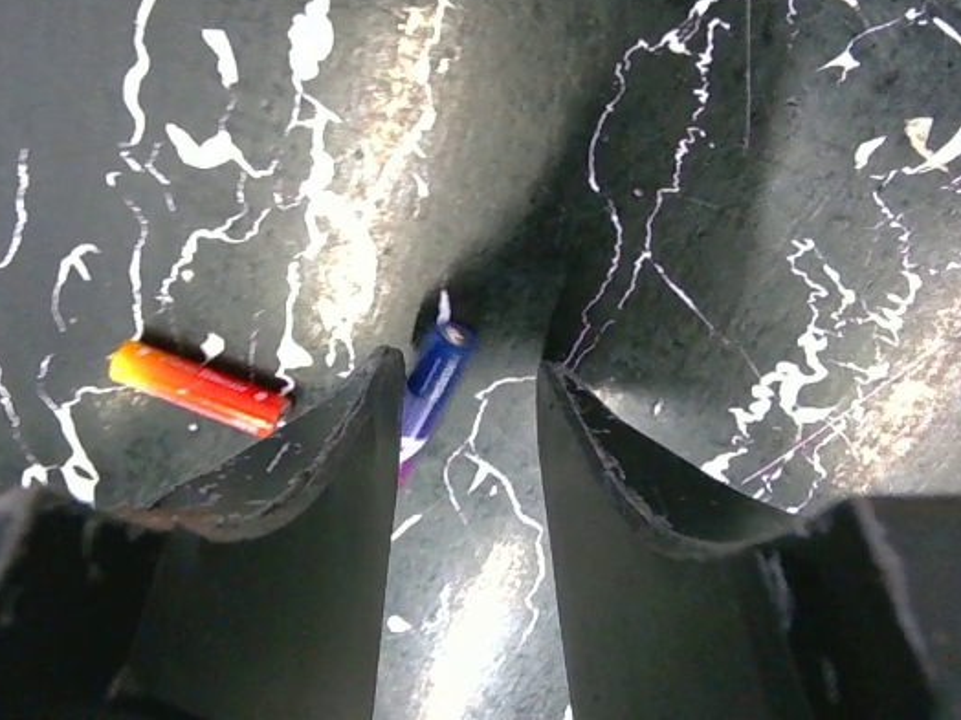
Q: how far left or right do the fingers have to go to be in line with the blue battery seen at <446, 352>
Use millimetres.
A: left by 4 mm
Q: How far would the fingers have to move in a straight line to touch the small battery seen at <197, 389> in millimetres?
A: 65 mm
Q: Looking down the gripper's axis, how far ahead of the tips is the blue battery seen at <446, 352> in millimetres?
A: 8 mm
